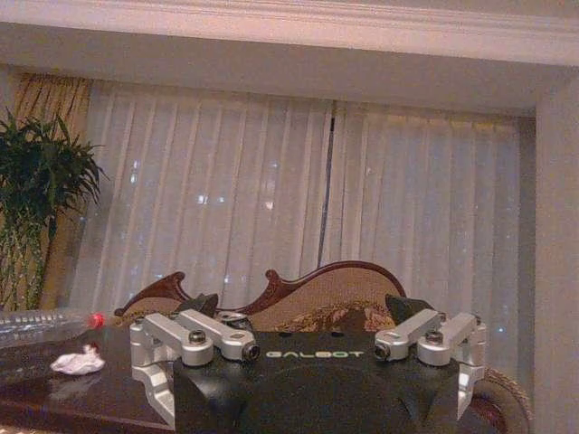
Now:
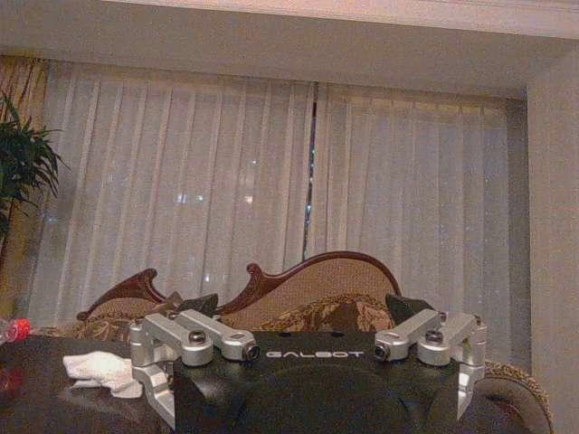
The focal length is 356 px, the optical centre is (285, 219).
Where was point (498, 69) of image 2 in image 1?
[507, 90]
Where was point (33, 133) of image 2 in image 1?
[80, 148]
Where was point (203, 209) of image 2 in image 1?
[226, 217]
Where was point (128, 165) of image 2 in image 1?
[160, 176]
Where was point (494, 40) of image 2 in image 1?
[501, 66]
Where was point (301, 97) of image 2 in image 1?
[320, 113]
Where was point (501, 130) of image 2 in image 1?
[514, 146]
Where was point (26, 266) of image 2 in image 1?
[68, 265]
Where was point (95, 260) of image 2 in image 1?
[128, 262]
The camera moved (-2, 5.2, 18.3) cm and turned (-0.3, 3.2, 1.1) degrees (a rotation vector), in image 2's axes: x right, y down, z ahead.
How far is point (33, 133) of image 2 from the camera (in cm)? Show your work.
In image 1: (80, 148)
Lens distortion: small
With the camera's turn undone = (80, 148) rotated by (0.3, -3.2, -1.1) degrees = (51, 148)
Shift in x = 51 - 33 = 18 px
Pixels from centre = 51 - 285 = -234 px
Depth = (focal length · move right - pixels from centre · move ahead) / shift = (356 · (-2) - (-234) · 18.3) / 18 = (-712 - (-4282.2)) / 18 = 3570.2 / 18 = 198.3 cm
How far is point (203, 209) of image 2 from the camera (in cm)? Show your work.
In image 1: (226, 217)
Lens distortion: small
With the camera's turn undone = (226, 217) rotated by (0.3, -3.2, -1.1) degrees = (205, 216)
Shift in y = 216 - 209 = 7 px, too small to triangulate
Estimated depth ≈ 259.2 cm
